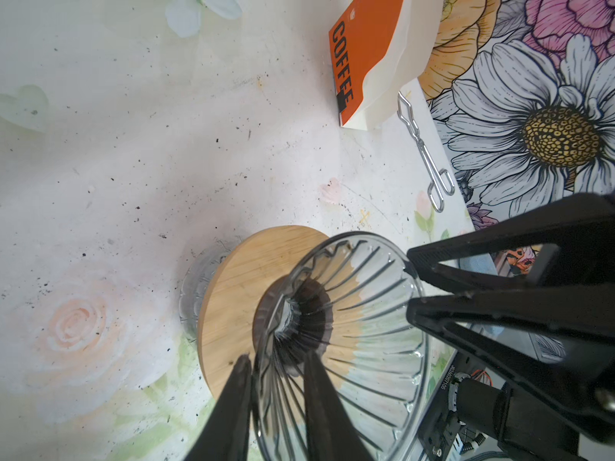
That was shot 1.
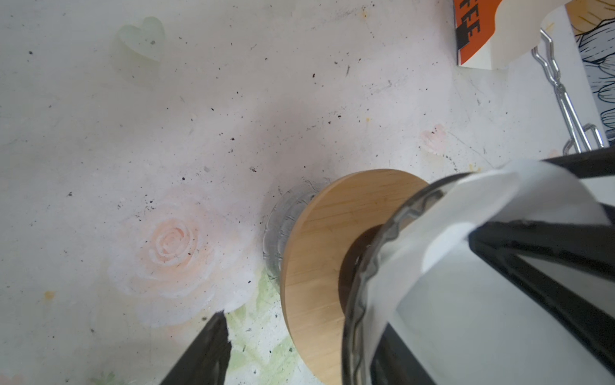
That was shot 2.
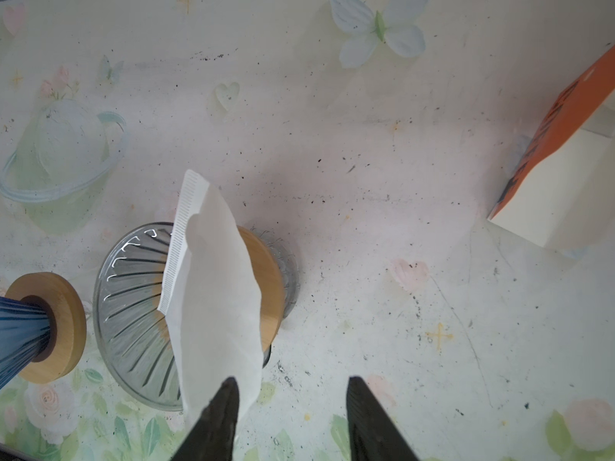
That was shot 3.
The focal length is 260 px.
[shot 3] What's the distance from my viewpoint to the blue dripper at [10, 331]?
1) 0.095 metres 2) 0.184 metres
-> 2) 0.184 metres
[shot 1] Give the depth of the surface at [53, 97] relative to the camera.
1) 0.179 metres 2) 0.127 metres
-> 1) 0.179 metres
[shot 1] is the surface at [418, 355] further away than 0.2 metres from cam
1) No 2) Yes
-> 1) No
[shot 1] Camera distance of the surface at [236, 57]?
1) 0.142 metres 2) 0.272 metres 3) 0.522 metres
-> 2) 0.272 metres
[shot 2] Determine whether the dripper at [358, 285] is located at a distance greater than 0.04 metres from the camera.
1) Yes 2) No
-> 1) Yes
